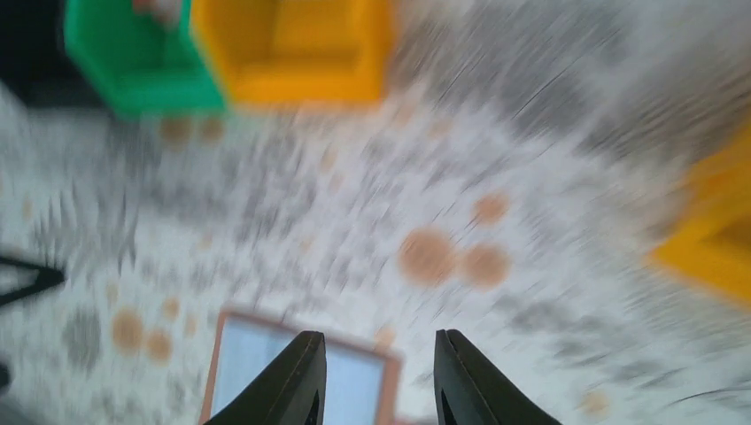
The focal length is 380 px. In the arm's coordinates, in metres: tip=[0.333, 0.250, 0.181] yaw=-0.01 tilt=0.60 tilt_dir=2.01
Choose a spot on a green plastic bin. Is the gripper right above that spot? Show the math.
Green plastic bin: at (136, 57)
Going straight down, the gripper lands at: (462, 287)
Error right in the image ≈ -0.269 m
Error up in the image ≈ 0.195 m
Image right, in the arm's axes = (cos(yaw), sin(yaw)) = (cos(-0.01), sin(-0.01)) = (1.000, -0.010)
Image up, in the arm's axes = (-sin(yaw), cos(yaw)) = (0.010, 1.000)
Move = error right × image right + error up × image up = -0.269 × (1.000, -0.010) + 0.195 × (0.010, 1.000) = (-0.267, 0.198) m
Target = tip + move = (0.333, 0.250) + (-0.267, 0.198) = (0.066, 0.448) m
Distance to move = √((-0.267)² + 0.198²) = 0.332 m
Lined up (within 0.02 m)? 0.332 ≥ 0.02, so no
